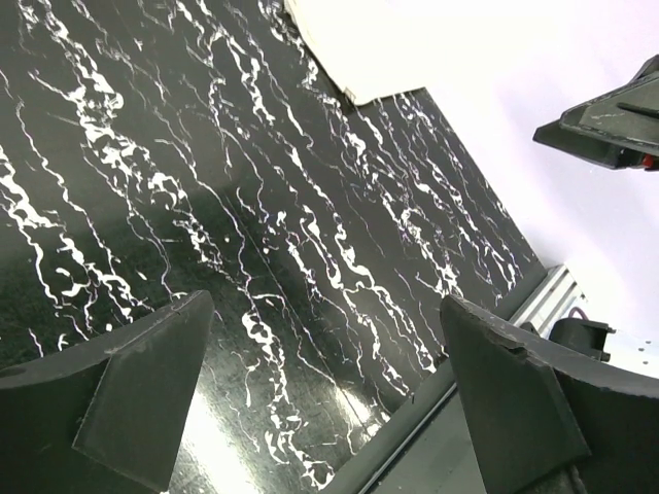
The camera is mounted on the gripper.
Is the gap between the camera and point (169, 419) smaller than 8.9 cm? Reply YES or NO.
NO
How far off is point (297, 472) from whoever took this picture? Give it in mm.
418
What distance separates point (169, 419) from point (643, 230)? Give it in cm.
83.8
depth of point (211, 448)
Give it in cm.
38.7
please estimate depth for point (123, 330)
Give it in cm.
9.8
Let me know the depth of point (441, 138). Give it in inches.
30.2
